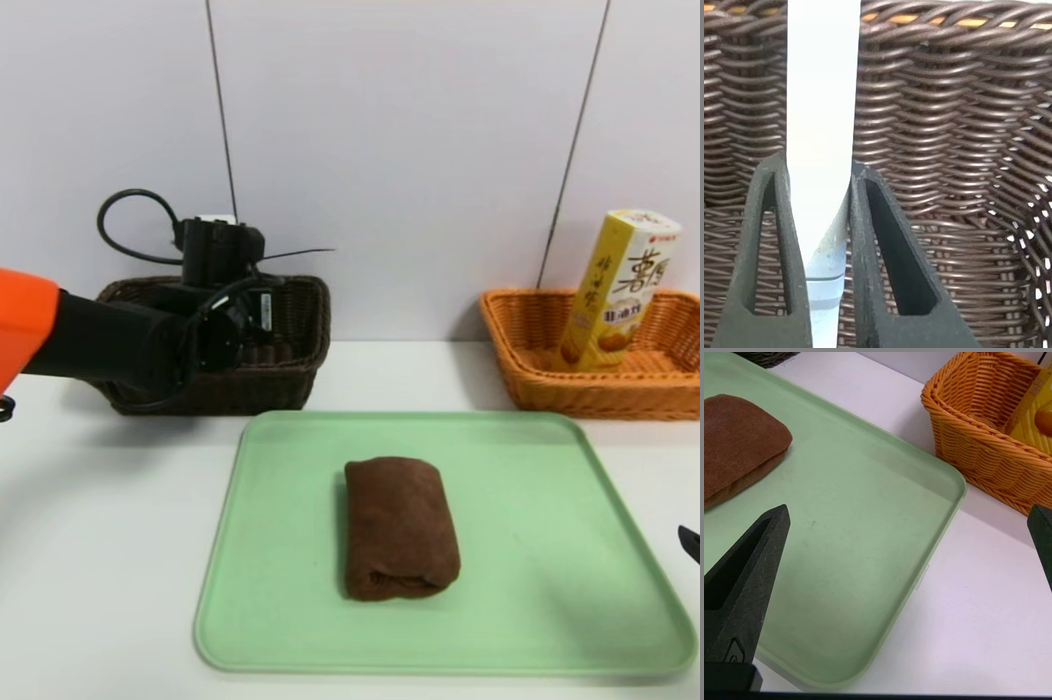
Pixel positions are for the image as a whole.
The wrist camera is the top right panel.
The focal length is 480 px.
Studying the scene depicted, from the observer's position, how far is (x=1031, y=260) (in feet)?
0.698

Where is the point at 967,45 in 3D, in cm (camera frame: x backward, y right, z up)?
(-15.8, 2.7, 4.0)

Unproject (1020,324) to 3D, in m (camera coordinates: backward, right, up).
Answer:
(-0.204, 0.056, -0.061)

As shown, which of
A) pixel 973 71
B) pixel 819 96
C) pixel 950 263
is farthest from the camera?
pixel 950 263

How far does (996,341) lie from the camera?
20.0cm

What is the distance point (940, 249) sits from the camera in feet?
0.708

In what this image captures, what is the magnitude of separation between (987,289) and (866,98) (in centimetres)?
9.9

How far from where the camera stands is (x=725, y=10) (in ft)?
0.484

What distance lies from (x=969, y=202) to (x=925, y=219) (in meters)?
0.020

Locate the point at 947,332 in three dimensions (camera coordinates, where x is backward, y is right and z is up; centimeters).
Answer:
(-8.2, 1.1, -2.6)

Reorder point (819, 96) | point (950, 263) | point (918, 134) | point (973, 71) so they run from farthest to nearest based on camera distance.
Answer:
1. point (950, 263)
2. point (918, 134)
3. point (973, 71)
4. point (819, 96)

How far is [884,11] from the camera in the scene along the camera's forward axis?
15.4cm

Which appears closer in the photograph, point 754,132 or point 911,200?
point 754,132

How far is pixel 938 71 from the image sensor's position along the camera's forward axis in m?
0.166

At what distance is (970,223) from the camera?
0.742 feet

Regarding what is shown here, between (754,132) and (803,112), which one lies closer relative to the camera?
(803,112)

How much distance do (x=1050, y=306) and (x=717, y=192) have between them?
145 millimetres

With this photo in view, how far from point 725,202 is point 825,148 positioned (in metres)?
0.111

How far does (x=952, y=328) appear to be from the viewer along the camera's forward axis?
8.3 centimetres

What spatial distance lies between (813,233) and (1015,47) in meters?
0.088

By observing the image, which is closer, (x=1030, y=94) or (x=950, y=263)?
(x=1030, y=94)

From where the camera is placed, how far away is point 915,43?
157 mm

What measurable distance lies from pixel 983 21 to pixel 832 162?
0.237 feet
